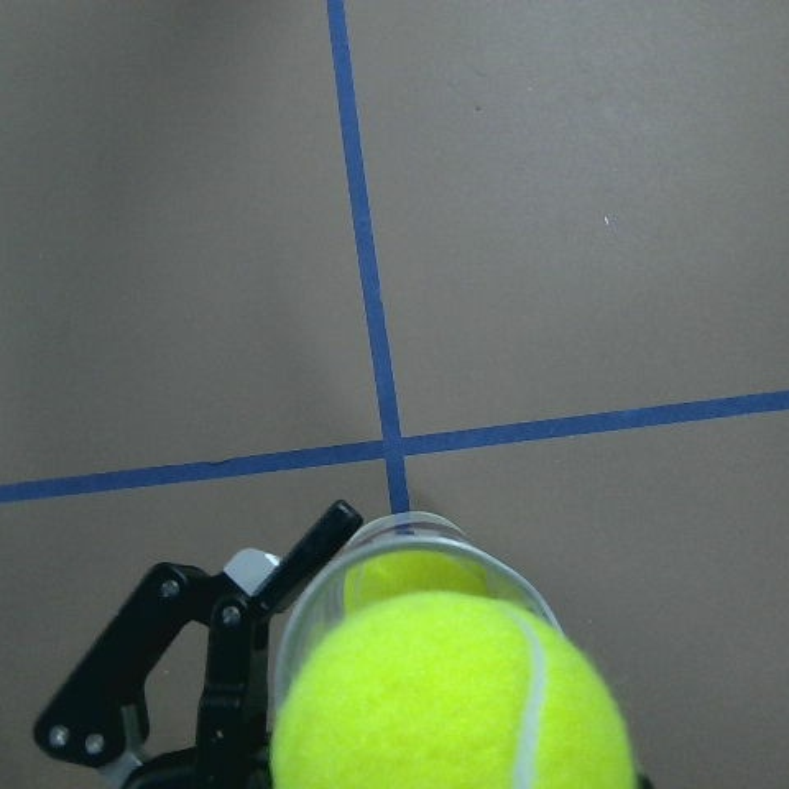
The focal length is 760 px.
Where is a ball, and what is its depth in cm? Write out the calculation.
Position in the image: (438, 689)
Edge pixels: (290, 690), (607, 690)
Apparent span = 607 - 290 = 317 px
Real span: about 6.4 cm
Distance from the camera = focal length * real span / apparent span = 760 * 6.4 / 317 = 15.3 cm
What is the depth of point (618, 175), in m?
0.420
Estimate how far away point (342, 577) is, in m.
0.237
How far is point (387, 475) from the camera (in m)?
0.404
